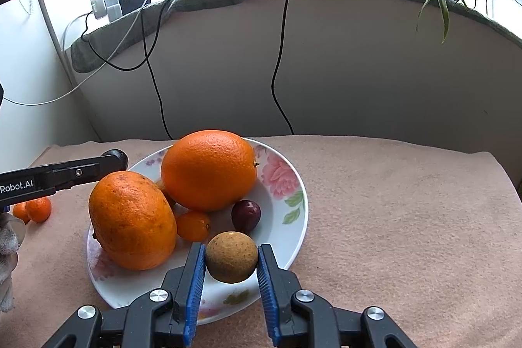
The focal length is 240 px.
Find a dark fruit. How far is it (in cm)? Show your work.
Pixel: (245, 212)
Edges: (231, 212), (259, 220)
Apparent span = √((259 − 231)² + (220 − 212)²) = 29 px
Physical span ≈ 2.1 cm
Depth = focal length × physical span / apparent span = 240 × 2.1 / 29 = 17.4 cm
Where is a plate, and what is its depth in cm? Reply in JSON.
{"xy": [279, 192], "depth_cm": 17.7}
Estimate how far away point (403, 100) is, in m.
0.290
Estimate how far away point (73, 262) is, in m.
0.197
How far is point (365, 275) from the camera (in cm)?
13.7
